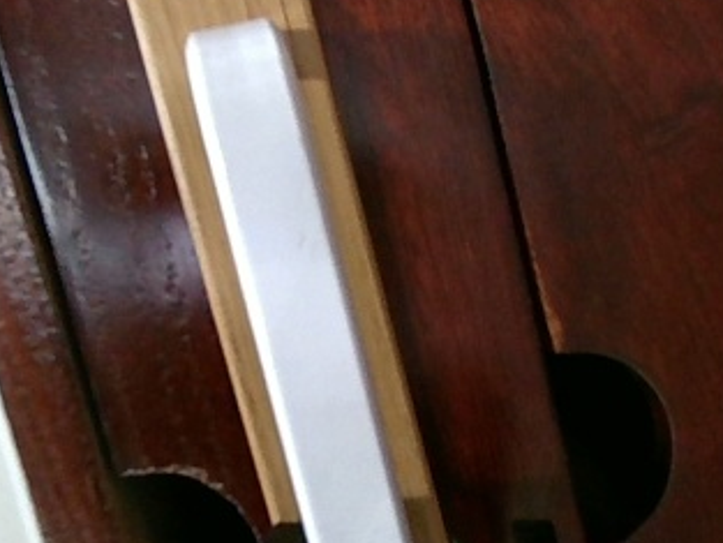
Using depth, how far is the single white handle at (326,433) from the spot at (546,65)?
Approximately 7.4 centimetres.

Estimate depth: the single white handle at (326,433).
Depth: 13.6 centimetres.

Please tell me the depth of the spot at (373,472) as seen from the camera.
Depth: 13.7 centimetres.

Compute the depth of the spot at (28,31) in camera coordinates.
Maybe 15.2 centimetres.

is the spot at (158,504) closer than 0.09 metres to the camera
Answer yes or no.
no

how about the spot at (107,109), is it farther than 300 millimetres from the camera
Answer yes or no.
no

